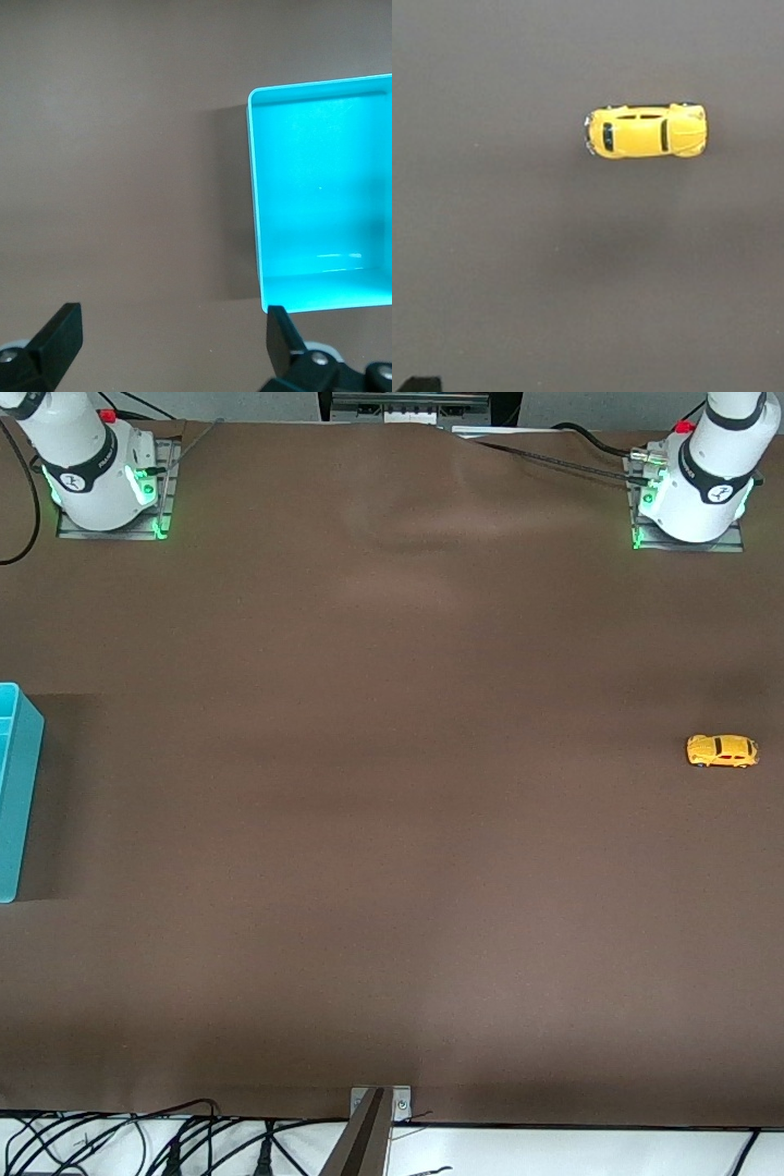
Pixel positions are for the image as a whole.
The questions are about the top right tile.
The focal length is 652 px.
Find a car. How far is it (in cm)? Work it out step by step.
Pixel: (643, 129)
Opposite edges: (587, 132), (707, 129)
Size in pixels = sqrt((707 - 587)^2 + (132 - 129)^2) = 120 px
Real size: about 10.8 cm
Distance = focal length * real size / size in pixels = 652 * 10.8 / 120 = 58.7 cm
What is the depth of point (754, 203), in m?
0.62
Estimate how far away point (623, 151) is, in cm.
57.9
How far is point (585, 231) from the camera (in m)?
0.63
